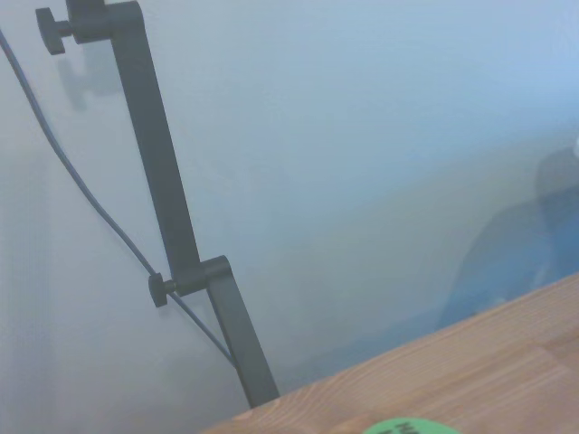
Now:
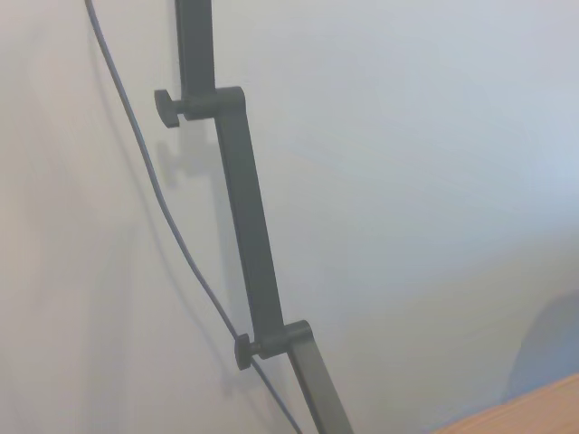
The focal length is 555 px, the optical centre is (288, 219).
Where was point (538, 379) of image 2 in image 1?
[481, 285]
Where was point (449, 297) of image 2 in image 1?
[392, 212]
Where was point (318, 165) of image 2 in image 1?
[248, 82]
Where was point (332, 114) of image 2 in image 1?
[261, 23]
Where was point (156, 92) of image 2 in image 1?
[38, 12]
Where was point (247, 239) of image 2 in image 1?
[155, 176]
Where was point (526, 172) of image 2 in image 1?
[480, 82]
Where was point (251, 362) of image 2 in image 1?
[170, 298]
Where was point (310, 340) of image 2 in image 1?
[229, 276]
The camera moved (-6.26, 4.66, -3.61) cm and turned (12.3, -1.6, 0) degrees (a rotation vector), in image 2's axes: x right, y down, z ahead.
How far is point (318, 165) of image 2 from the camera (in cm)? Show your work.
Match in image 1: (248, 82)
Lens distortion: small
Corrected for the turn = (248, 82) rotated by (-12.3, 1.6, 0) degrees = (265, 204)
Disparity in x = 265 - 318 = -53 px
Pixels from centre = 265 - 288 = -23 px
Depth = (focal length · move right - pixels from centre · move ahead) / disparity = (555 · (-6.26) - (-23) · (-3.61)) / (-53) = (-3474.3 - 83.03) / (-53) = -3557.33 / (-53) = 67.1 cm
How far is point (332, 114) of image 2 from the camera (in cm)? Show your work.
Match in image 1: (261, 23)
Lens distortion: small
Corrected for the turn = (261, 23) rotated by (-12.3, 1.6, 0) degrees = (278, 149)
Disparity in x = 278 - 332 = -54 px
Pixels from centre = 278 - 288 = -10 px
Depth = (focal length · move right - pixels from centre · move ahead) / disparity = (555 · (-6.26) - (-10) · (-3.61)) / (-54) = (-3474.3 - 36.1) / (-54) = -3510.4 / (-54) = 65.0 cm
